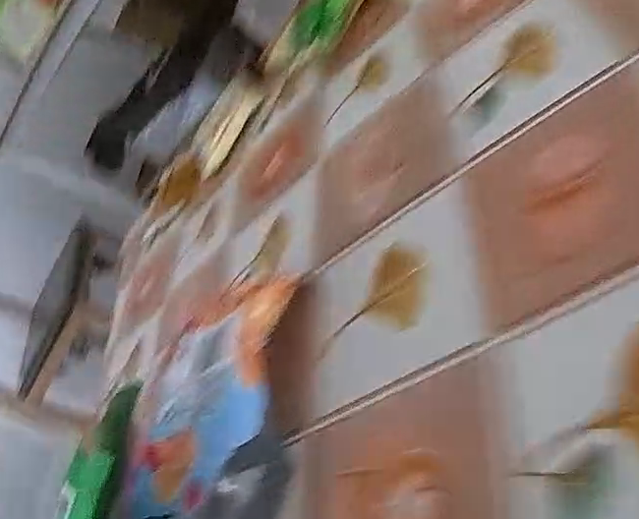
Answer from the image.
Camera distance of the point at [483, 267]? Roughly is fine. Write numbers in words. Two hundred thirty-one millimetres
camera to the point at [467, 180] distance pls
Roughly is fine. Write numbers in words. Two hundred sixty-six millimetres
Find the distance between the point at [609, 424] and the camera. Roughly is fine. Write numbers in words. One hundred fifty-six millimetres
